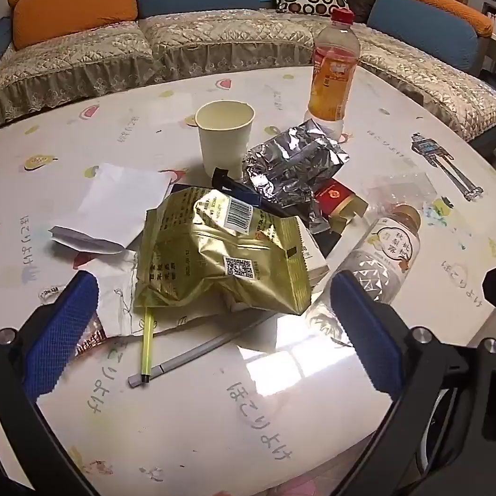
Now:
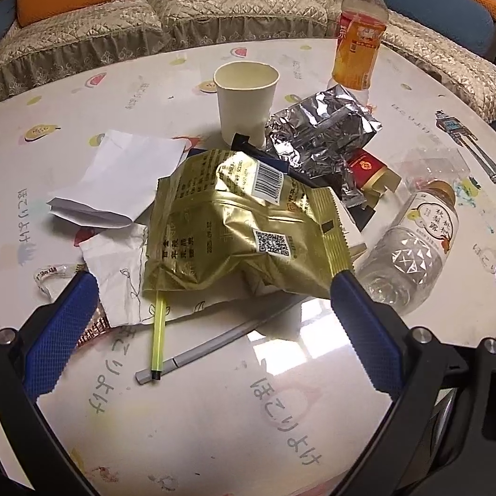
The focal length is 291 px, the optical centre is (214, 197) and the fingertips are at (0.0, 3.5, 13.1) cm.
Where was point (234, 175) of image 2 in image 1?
[209, 210]
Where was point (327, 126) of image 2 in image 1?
[298, 159]
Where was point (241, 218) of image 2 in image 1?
[213, 247]
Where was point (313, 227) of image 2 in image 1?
[278, 253]
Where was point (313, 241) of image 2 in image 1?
[277, 265]
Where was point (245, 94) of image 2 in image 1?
[223, 133]
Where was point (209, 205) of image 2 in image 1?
[187, 236]
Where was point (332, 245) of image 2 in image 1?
[294, 268]
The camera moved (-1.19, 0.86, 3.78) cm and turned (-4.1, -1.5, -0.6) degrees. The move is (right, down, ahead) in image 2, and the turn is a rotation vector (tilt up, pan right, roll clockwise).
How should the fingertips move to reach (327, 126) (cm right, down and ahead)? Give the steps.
Match in image 1: (298, 159)
Lens distortion: too large to triangulate
Estimated depth ≈ 28.9 cm
Right of the camera ≈ 12.1 cm
Down from the camera ≈ -7.7 cm
Offset = (right, down, depth) - fingertips = (12.1, -7.7, 28.9) - (0.0, 3.5, 13.1) = (12.1, -11.2, 15.8) cm
Would closing now pinch that exact spot? no
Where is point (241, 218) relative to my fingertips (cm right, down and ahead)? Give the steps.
Match in image 1: (213, 247)
Lens distortion: small
With the camera's turn undone = (213, 247) rotated by (4.1, 1.5, 0.6) degrees = (220, 226)
Shift in x = 220 - 241 = -21 px
Pixels from centre = 220 - 214 = 6 px
Depth = (focal length * move right - pixels from centre * move ahead) / shift = (291 * (-1.19) - 6 * 3.78) / (-21) = (-346.29 - 22.68) / (-21) = -368.97 / (-21) = 17.6 cm
Right of the camera = (x - centre x) * depth / focal length = (241 - 214) * 17.6 / 291 = 1.6 cm
Down from the camera = (y - centre y) * depth / focal length = (218 - 197) * 17.6 / 291 = 1.3 cm
Offset = (right, down, depth) - fingertips = (1.6, 1.3, 17.6) - (0.0, 3.5, 13.1) = (1.6, -2.2, 4.5) cm
Would closing now pinch that exact spot? no
